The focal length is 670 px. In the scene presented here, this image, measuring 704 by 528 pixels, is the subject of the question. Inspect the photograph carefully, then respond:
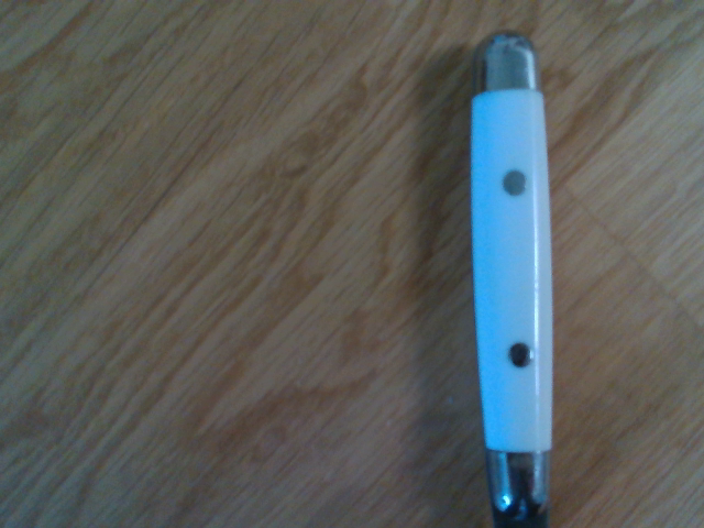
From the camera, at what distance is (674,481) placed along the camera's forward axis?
14.7cm

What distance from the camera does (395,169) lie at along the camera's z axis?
15.0 centimetres

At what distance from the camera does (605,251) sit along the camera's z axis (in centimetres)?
15.0

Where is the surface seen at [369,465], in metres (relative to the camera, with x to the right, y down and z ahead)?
(0.003, 0.045, 0.146)

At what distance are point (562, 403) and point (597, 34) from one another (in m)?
0.08

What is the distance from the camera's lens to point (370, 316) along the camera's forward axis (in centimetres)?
14.8

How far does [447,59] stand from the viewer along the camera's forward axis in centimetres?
15.1

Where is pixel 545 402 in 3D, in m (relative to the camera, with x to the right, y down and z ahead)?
(0.039, 0.029, 0.135)

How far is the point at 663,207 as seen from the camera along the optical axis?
150 millimetres

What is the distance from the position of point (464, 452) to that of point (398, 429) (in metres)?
0.01

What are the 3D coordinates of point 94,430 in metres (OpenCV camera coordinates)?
(-0.056, 0.037, 0.145)

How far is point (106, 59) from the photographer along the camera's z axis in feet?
0.49

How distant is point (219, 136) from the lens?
150 millimetres

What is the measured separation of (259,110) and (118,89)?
31 millimetres

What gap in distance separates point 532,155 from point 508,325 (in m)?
0.04

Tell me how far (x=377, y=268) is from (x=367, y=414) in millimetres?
32

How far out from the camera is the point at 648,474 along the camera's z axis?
0.482 ft

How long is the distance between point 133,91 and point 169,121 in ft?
0.03
